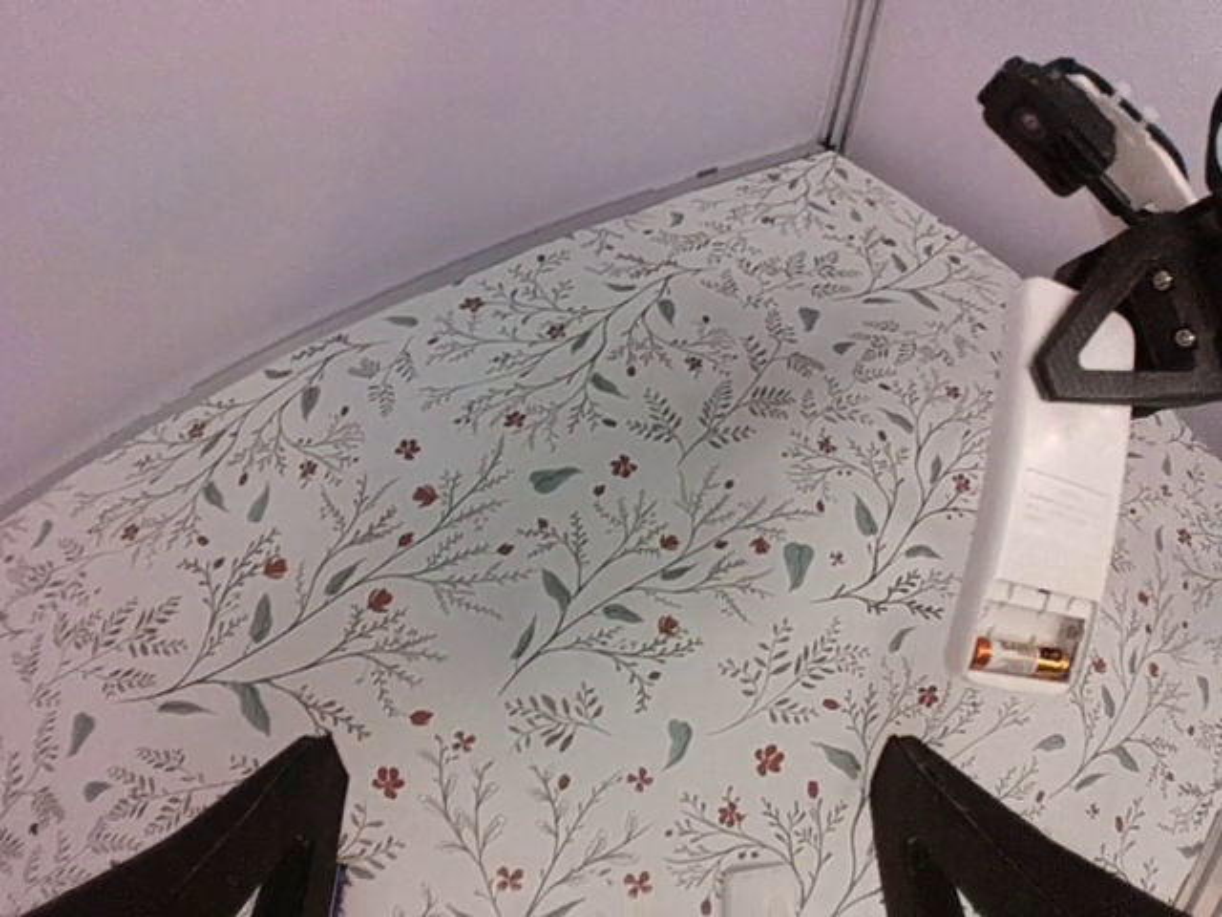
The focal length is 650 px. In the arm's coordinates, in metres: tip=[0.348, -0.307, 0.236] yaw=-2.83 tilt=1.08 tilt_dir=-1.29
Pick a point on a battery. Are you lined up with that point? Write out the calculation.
Battery: pixel (1007, 658)
Where the gripper would land if lowered vertically: (581, 845)
Error right in the image ≈ 0.125 m
Error up in the image ≈ 0.035 m
Image right, in the arm's axes = (cos(yaw), sin(yaw)) = (cos(-2.83), sin(-2.83)) = (-0.952, -0.307)
Image up, in the arm's axes = (-sin(yaw), cos(yaw)) = (0.307, -0.952)
Move = error right × image right + error up × image up = 0.125 × (-0.952, -0.307) + 0.035 × (0.307, -0.952) = (-0.108, -0.072) m
Goal = tip + move = (0.348, -0.307) + (-0.108, -0.072) = (0.240, -0.379) m
Distance to move = √((-0.108)² + (-0.072)²) = 0.130 m
Lined up (within 0.02 m)? 0.130 ≥ 0.02, so no
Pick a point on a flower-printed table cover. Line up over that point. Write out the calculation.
Flower-printed table cover: pixel (592, 533)
Where the gripper would land if lowered vertically: (581, 845)
Error right in the image ≈ 0.004 m
Error up in the image ≈ 0.179 m
Image right, in the arm's axes = (cos(yaw), sin(yaw)) = (cos(-2.83), sin(-2.83)) = (-0.952, -0.307)
Image up, in the arm's axes = (-sin(yaw), cos(yaw)) = (0.307, -0.952)
Move = error right × image right + error up × image up = 0.004 × (-0.952, -0.307) + 0.179 × (0.307, -0.952) = (0.051, -0.172) m
Goal = tip + move = (0.348, -0.307) + (0.051, -0.172) = (0.399, -0.479) m
Distance to move = √(0.051² + (-0.172)²) = 0.179 m
Lined up before moving (within 0.02 m)? 0.179 ≥ 0.02, so no
